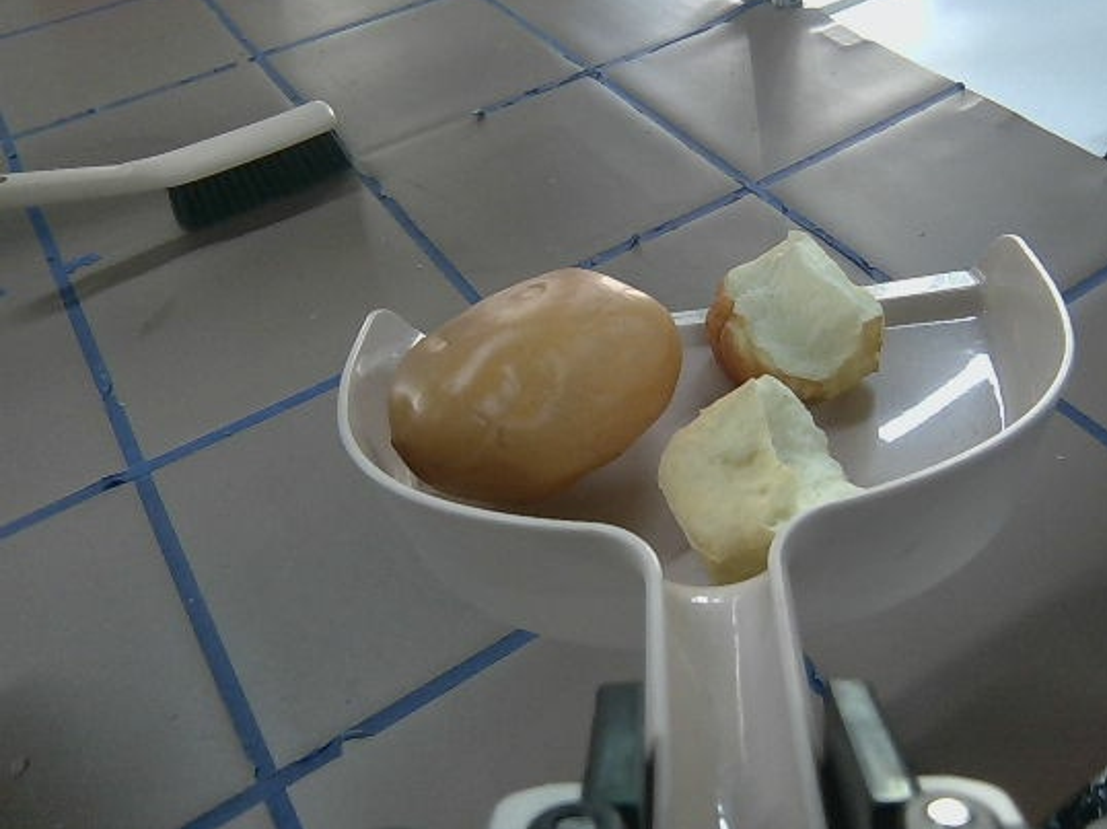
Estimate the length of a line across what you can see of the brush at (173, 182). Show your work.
Real span ≈ 6.1 cm
Endpoints: (167, 153), (184, 227)
Span in pixels = sqrt((184 - 167)^2 + (227 - 153)^2) = 76 px
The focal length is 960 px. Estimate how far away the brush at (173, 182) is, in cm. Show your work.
Distance = focal length * real span / span in pixels = 960 * 6.1 / 76 = 77.1 cm
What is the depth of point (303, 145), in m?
0.768
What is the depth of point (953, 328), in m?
0.282
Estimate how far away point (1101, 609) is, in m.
0.487
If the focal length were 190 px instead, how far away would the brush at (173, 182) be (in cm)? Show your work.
Distance = focal length * real span / span in pixels = 190 * 6.1 / 76 = 15.2 cm
